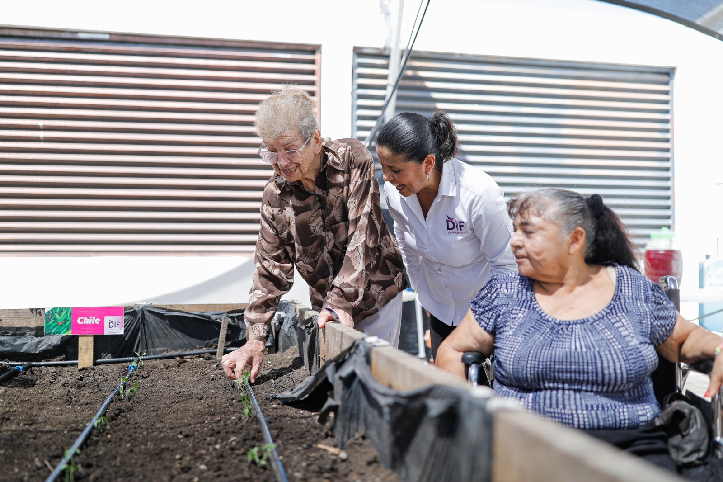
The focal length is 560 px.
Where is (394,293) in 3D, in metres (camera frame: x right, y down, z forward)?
(0.16, 0.26, 2.76)

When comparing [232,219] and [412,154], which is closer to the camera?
[412,154]

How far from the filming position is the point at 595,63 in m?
6.15

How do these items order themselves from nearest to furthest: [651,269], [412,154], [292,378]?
[412,154] < [292,378] < [651,269]

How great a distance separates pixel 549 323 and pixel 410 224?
42.9 inches

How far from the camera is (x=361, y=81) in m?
5.71

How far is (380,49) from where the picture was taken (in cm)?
568

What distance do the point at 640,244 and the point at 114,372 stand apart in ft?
17.1

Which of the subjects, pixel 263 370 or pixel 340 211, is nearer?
pixel 340 211

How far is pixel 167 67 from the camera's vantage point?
550 cm

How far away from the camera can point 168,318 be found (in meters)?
4.24

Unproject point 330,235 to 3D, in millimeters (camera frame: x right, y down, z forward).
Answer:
(-150, -25, 2664)

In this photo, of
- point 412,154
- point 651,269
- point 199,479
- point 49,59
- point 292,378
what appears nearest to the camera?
point 199,479

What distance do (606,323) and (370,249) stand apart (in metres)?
1.07

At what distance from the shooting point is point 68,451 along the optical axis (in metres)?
1.78

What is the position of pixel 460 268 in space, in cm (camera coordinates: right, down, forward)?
(49, 13, 274)

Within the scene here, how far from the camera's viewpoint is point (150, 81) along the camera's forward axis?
5.46m

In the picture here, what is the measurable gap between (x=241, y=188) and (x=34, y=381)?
276cm

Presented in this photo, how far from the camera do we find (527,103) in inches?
238

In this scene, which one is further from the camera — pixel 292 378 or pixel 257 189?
pixel 257 189

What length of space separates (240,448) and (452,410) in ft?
3.23

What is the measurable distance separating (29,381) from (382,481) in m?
2.77

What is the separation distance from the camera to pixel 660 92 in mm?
6320
